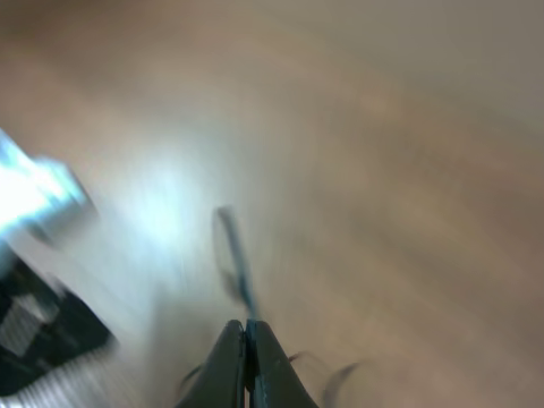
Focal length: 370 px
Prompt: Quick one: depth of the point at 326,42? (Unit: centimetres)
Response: I'd say 57.4 cm.

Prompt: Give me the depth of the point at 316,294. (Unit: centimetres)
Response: The depth is 40.0 cm.

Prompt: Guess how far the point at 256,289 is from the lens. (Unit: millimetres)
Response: Depth: 403 mm.

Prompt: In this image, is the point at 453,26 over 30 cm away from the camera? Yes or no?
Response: yes

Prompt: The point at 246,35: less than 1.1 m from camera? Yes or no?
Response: yes

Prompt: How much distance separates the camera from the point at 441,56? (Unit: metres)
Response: It's roughly 0.480 m from the lens.

